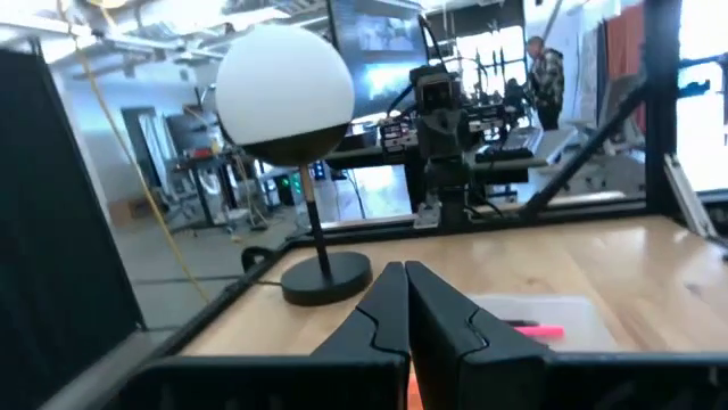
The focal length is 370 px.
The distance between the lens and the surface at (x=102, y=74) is 4639 millimetres.
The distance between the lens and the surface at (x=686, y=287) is 432 millimetres.
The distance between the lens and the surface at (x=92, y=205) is 2231 millimetres.
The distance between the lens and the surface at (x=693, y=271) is 463 millimetres.
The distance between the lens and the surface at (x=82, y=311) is 2095 millimetres.
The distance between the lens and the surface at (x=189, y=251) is 4214 millimetres.
